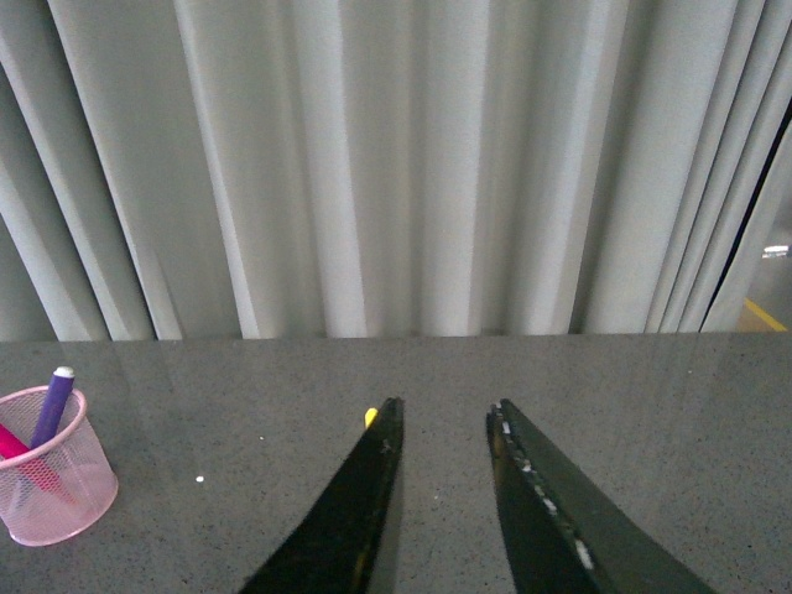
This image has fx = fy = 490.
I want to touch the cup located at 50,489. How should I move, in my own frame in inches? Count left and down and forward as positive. 10.7, 9.4, 6.8
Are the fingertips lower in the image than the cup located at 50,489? no
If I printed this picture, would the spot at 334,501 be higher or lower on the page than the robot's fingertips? lower
